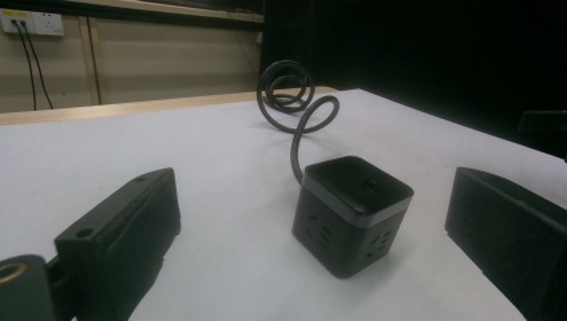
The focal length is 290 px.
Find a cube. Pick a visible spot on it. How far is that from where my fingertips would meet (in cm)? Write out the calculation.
Where the fingertips would meet: pixel (308, 179), depth: about 11.4 cm
Cube: pixel (351, 216), depth: about 17.1 cm
Ahead = object depth - fingertip depth = 17.1 - 11.4 = 5.7 cm
Right of the fingertips: about 3.0 cm
Down from the fingertips: about 2.5 cm
Straight-line distance = sqrt(ahead^2 + right^2 + down^2) = sqrt(5.7^2 + 3.0^2 + 2.5^2) = 6.9 cm
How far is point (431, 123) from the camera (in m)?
0.541
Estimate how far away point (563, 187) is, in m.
0.382
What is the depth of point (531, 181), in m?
0.383
